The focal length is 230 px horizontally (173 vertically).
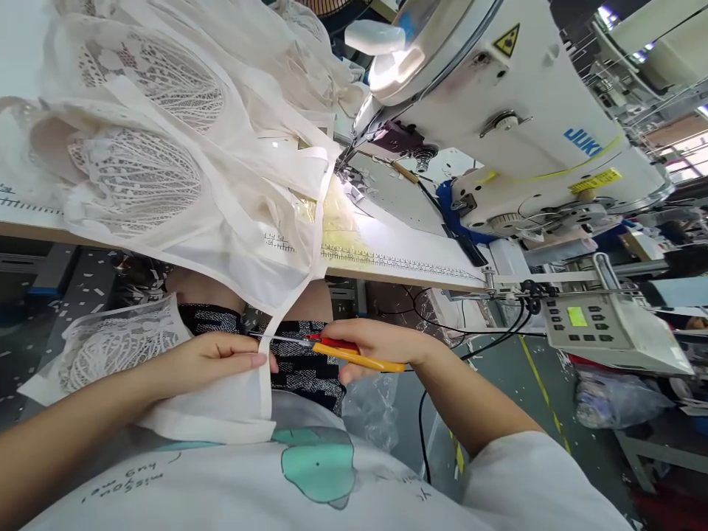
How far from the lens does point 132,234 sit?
16.5 cm

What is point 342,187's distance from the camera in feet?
1.12

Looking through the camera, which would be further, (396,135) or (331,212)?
(331,212)

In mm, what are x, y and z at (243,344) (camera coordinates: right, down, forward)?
(-105, 99, 209)

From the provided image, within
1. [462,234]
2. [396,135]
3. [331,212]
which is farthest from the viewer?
[462,234]

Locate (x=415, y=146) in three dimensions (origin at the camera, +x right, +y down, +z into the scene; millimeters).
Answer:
(66, -176, 272)

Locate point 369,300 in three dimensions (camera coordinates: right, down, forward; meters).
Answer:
(0.066, 0.222, 1.139)

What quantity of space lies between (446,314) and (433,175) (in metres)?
0.74

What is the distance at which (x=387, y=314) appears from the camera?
3.446 feet

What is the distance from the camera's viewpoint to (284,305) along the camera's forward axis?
22.9cm

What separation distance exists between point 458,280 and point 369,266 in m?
0.19

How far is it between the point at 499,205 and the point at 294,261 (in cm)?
36.1

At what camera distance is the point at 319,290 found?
0.48 meters

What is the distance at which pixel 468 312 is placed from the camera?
1106mm

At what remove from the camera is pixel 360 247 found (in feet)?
1.07

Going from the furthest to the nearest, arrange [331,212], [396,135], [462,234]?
[462,234] > [331,212] > [396,135]

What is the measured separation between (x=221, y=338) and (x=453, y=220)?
18.03 inches

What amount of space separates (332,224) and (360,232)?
0.05 m

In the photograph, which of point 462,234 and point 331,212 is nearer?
point 331,212

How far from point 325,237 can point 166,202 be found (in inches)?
6.67

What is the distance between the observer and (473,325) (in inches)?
43.66

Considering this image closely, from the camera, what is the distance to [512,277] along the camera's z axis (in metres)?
0.50
